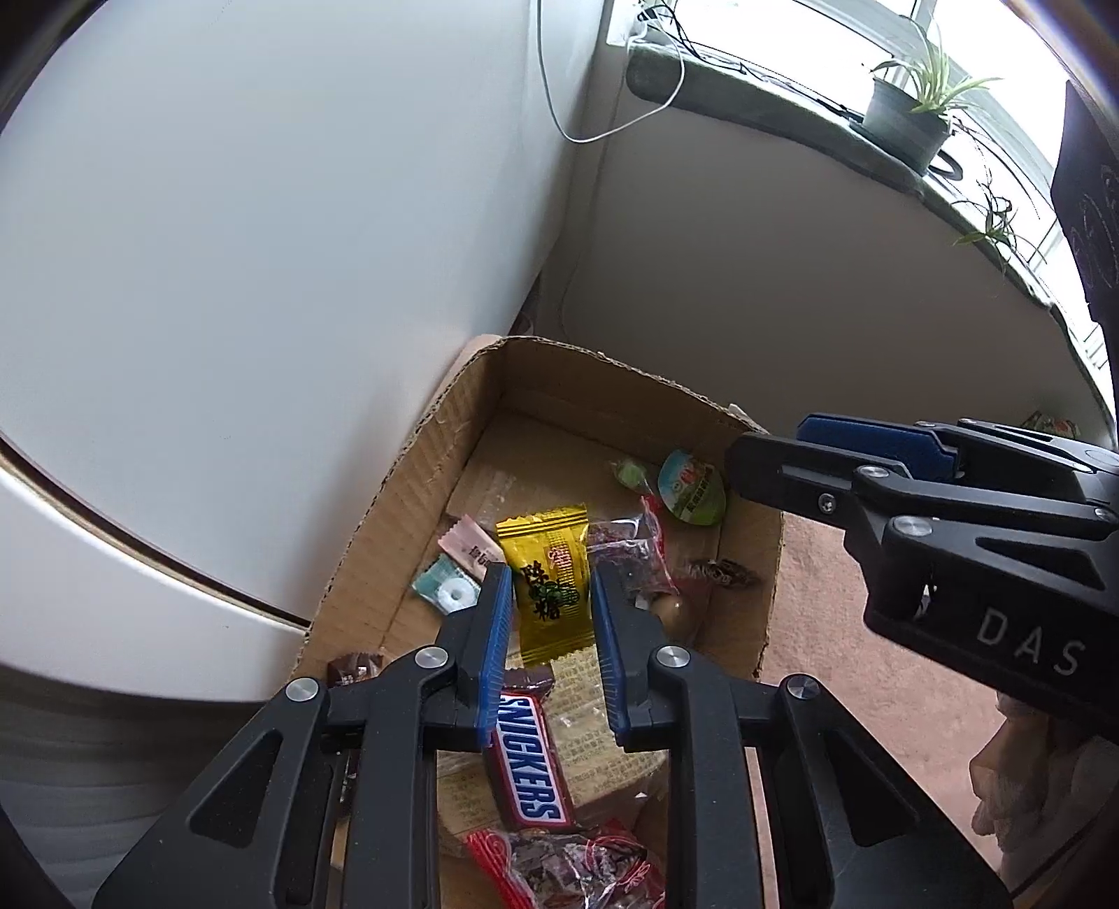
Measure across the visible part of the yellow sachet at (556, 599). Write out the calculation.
True size ≈ 4.4 cm
Opposite edges: (539, 513), (567, 652)
Apparent size = √((567 − 539)² + (652 − 513)²) = 142 px
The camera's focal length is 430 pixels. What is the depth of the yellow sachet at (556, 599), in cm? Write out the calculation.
Distance from the camera = focal length × true size / apparent size = 430 × 4.4 / 142 = 13.3 cm
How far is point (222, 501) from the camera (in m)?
0.109
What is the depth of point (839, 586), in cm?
23.5
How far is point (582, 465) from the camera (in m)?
0.250
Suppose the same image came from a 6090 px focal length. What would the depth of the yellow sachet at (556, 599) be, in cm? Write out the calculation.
Distance from the camera = focal length × true size / apparent size = 6090 × 4.4 / 142 = 188.7 cm
